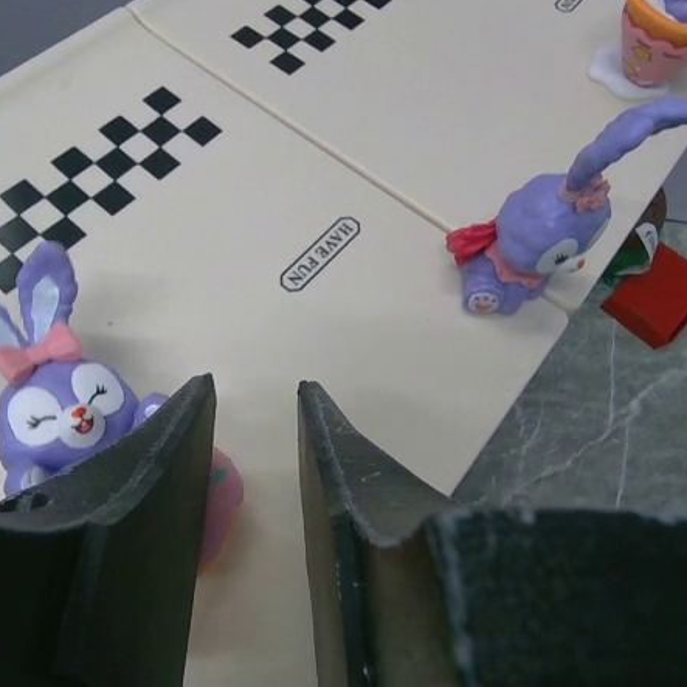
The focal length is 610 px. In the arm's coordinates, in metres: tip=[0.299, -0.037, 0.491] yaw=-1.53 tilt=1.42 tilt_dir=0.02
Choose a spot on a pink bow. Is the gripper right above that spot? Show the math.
Pink bow: at (14, 362)
Going straight down, the gripper lands at: (242, 453)
Error right in the picture ≈ -0.061 m
Error up in the picture ≈ 0.007 m
Picture right, in the arm's axes = (cos(yaw), sin(yaw)) = (cos(-1.53), sin(-1.53)) = (0.041, -0.999)
Picture up, in the arm's axes = (-sin(yaw), cos(yaw)) = (0.999, 0.041)
Move = error right × picture right + error up × picture up = -0.061 × (0.041, -0.999) + 0.007 × (0.999, 0.041) = (0.004, 0.061) m
Target = tip + move = (0.299, -0.037) + (0.004, 0.061) = (0.303, 0.024) m
Length of the move = √(0.004² + 0.061²) = 0.061 m
Lined up (within 0.02 m)? 0.061 ≥ 0.02, so no
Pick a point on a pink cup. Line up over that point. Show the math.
Pink cup: at (684, 6)
Going straight down, the gripper lands at: (242, 453)
Error right in the picture ≈ 0.167 m
Error up in the picture ≈ 0.172 m
Picture right, in the arm's axes = (cos(yaw), sin(yaw)) = (cos(-1.53), sin(-1.53)) = (0.041, -0.999)
Picture up, in the arm's axes = (-sin(yaw), cos(yaw)) = (0.999, 0.041)
Move = error right × picture right + error up × picture up = 0.167 × (0.041, -0.999) + 0.172 × (0.999, 0.041) = (0.179, -0.160) m
Target = tip + move = (0.299, -0.037) + (0.179, -0.160) = (0.478, -0.197) m
Length of the move = √(0.179² + (-0.160)²) = 0.240 m
Lined up before moving (within 0.02 m)? 0.240 ≥ 0.02, so no
